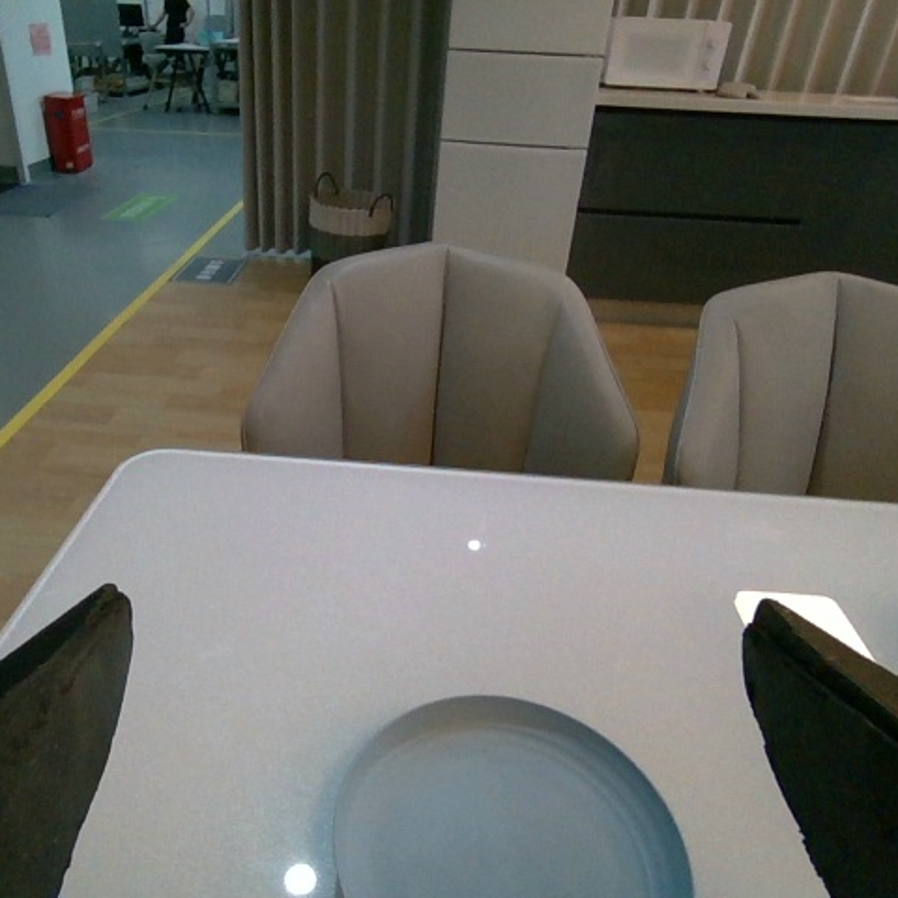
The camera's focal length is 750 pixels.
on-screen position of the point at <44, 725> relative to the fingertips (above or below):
below
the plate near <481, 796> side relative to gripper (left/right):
right
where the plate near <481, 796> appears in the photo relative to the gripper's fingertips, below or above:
below
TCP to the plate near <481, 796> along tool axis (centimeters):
21.7
